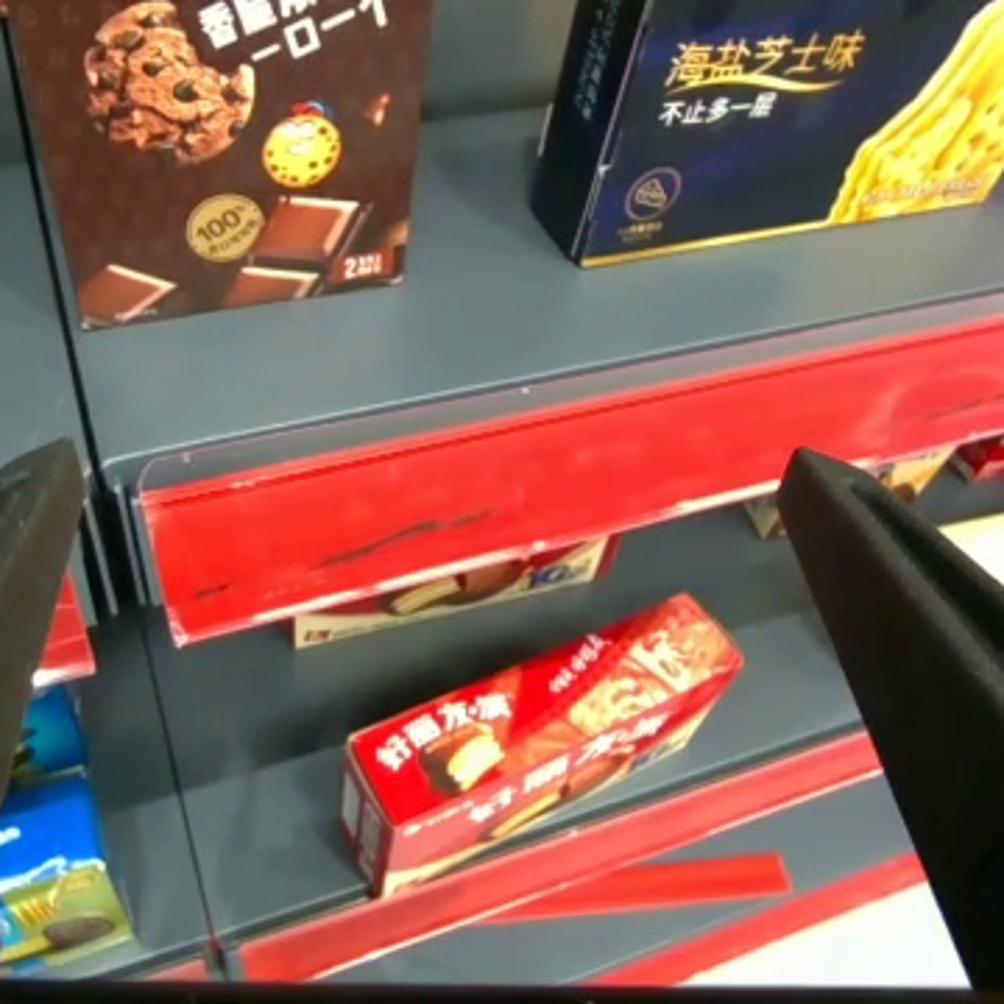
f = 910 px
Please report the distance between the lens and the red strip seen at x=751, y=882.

72.8 cm

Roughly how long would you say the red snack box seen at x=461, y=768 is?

24.1 cm

